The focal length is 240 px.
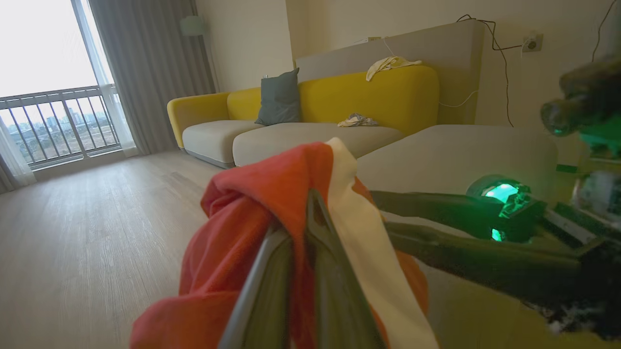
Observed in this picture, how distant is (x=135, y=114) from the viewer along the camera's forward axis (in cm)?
290.1

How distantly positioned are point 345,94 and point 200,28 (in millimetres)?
2631

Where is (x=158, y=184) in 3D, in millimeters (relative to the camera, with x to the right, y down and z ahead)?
(-1221, 138, 1921)

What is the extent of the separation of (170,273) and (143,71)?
295.6 centimetres

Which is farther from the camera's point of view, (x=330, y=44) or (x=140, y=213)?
(x=330, y=44)

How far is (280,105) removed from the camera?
75.05 inches

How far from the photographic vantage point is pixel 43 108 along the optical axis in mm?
2452

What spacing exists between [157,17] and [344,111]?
2909mm

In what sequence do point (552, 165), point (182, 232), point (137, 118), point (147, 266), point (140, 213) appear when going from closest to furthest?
point (552, 165) → point (147, 266) → point (182, 232) → point (140, 213) → point (137, 118)

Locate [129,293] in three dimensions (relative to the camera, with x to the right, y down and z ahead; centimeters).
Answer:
(-65.8, 46.2, 84.7)

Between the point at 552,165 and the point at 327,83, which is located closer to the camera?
the point at 552,165

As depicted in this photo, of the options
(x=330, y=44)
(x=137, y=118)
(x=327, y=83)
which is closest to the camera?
(x=327, y=83)

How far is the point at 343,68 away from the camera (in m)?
1.848

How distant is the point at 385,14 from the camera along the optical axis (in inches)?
71.86

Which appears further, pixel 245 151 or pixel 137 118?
pixel 137 118

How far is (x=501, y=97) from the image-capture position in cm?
134.6

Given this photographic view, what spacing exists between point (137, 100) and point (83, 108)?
1.887 feet

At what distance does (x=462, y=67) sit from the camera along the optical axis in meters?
1.294

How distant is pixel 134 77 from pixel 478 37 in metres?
3.459

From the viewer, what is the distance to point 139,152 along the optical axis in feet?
9.882

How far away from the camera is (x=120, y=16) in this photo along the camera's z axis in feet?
8.740

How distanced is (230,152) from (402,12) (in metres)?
1.673

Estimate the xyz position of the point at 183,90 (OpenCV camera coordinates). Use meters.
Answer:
(-1.708, -1.046, 3.210)
